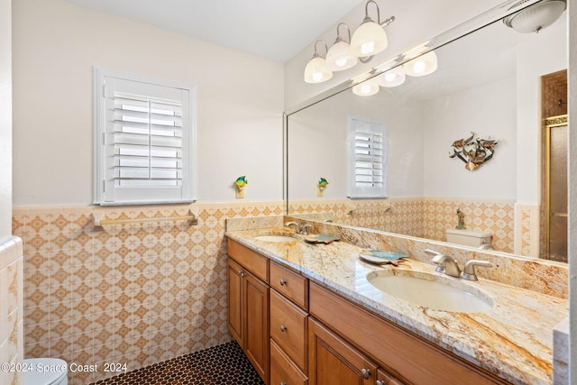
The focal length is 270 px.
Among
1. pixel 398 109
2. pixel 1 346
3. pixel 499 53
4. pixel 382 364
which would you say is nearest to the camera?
pixel 1 346

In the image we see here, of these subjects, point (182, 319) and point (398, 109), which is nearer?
point (398, 109)

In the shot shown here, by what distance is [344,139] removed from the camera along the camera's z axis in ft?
6.40

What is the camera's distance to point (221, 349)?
213cm

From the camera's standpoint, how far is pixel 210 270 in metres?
2.17

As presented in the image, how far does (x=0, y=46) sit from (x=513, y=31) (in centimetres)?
162

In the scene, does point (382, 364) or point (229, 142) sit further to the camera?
point (229, 142)

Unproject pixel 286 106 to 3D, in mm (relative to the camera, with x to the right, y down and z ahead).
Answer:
(-21, -792, 2496)

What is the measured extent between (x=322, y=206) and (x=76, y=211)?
1.69m

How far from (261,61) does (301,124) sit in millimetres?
682

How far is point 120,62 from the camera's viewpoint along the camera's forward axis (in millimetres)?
1857

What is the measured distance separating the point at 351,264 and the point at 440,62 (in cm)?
107

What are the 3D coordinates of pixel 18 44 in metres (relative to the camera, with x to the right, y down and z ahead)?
(-1.59, -0.87, 1.59)

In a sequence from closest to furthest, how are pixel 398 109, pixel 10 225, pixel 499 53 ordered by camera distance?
pixel 10 225, pixel 499 53, pixel 398 109

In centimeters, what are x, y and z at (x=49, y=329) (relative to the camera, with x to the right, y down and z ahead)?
(-147, 84, 166)

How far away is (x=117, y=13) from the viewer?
1818 millimetres

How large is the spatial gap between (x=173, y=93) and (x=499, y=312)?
221 cm

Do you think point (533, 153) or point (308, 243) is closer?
point (533, 153)

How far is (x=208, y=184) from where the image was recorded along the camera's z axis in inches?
84.9

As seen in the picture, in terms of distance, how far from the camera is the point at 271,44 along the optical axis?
2.20 metres

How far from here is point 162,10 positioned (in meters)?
1.79

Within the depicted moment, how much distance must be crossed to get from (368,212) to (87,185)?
1.84 metres

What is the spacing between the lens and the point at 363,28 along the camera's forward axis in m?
1.44
